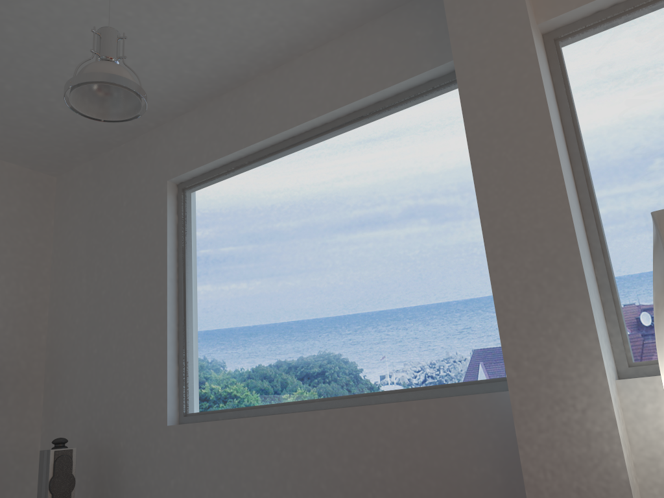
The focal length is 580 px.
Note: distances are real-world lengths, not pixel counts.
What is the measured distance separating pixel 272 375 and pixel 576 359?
191cm

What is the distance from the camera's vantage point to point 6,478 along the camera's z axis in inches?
172

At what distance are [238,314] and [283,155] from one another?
1.13 m

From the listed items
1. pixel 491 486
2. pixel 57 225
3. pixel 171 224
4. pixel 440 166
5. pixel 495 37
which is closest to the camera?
pixel 491 486

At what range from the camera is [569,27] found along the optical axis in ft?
9.76

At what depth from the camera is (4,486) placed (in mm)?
4345

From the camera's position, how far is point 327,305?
138 inches

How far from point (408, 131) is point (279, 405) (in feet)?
6.05

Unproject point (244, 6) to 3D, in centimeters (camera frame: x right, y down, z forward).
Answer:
(-52, -142, 337)

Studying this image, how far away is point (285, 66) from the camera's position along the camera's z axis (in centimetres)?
394

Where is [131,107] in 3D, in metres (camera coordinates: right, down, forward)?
(-1.03, -0.73, 2.95)

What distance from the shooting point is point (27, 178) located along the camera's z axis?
507 centimetres

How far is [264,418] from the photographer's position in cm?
344

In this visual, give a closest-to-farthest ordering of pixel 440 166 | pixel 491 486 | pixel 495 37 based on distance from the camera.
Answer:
pixel 491 486 → pixel 495 37 → pixel 440 166

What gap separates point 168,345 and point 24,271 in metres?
1.73

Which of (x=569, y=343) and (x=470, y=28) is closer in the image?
(x=569, y=343)

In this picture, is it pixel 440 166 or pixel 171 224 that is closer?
pixel 440 166

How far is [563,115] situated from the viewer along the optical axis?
2904 mm

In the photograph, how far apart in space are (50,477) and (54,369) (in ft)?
3.93

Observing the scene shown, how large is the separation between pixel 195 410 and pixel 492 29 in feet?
9.86

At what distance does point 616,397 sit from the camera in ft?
7.83

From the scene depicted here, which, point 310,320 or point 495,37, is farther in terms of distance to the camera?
point 310,320

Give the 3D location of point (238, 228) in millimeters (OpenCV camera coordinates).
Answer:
(-657, -144, 4058)
